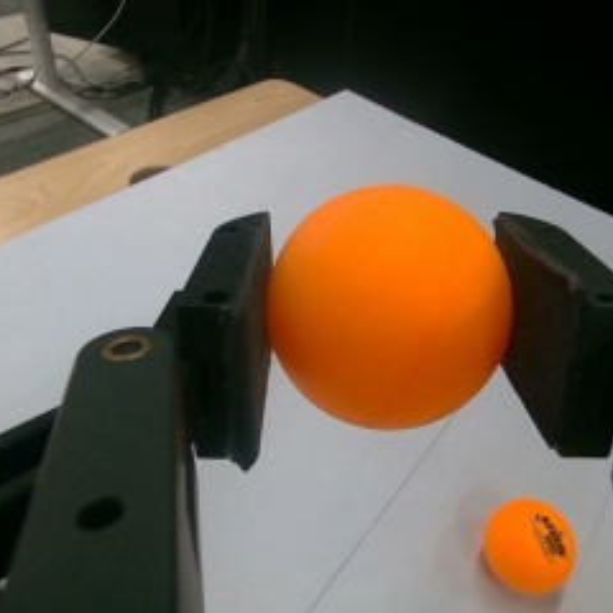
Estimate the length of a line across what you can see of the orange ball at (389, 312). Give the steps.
Physical size ≈ 4.5 cm
Endpoints: (389, 187), (389, 427)
Size in the image = 427 - 187 = 240 px
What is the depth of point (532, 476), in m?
0.304
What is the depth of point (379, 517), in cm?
27.2
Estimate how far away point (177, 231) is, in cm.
40.7
